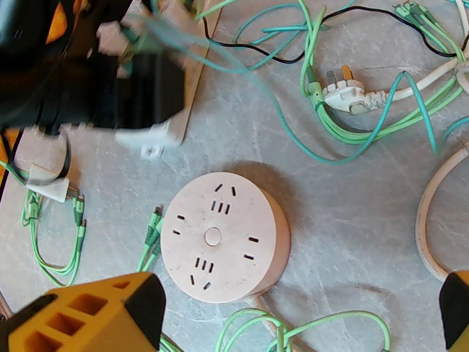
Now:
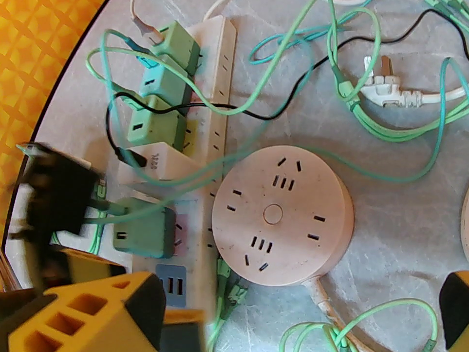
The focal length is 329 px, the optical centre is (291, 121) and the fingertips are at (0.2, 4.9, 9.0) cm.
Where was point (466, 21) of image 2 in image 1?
[432, 30]
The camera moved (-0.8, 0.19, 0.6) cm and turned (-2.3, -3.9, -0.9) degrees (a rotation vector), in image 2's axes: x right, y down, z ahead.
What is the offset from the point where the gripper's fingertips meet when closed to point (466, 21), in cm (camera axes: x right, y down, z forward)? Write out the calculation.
In image 1: (432, 30)
Lens distortion: small
With the camera's turn undone = (432, 30) rotated by (2.3, 3.9, 0.9) degrees = (463, 15)
Disparity in y = 15 − 21 = -6 px, too small to triangulate
Estimated depth ≈ 25.7 cm
Right of the camera ≈ 16.1 cm
Down from the camera ≈ -9.2 cm
From the fingertips = (right, down, depth) − fingertips = (16.1, -9.2, 25.7) − (0.2, 4.9, 9.0) = (15.9, -14.1, 16.7) cm
Would closing now pinch that exact spot? no
